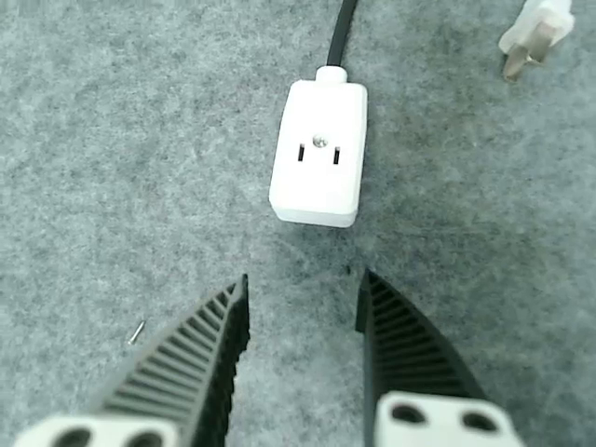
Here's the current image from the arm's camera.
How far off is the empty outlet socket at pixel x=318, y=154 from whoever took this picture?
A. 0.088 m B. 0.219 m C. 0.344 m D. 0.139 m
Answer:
D. 0.139 m
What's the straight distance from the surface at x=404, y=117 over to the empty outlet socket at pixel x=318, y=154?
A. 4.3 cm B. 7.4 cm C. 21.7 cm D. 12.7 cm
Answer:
A. 4.3 cm
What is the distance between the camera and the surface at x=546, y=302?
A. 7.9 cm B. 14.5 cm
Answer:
B. 14.5 cm
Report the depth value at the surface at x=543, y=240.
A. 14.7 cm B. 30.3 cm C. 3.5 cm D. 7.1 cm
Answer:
A. 14.7 cm
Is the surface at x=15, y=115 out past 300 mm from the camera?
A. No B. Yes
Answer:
A. No
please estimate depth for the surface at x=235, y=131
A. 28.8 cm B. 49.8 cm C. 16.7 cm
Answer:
C. 16.7 cm
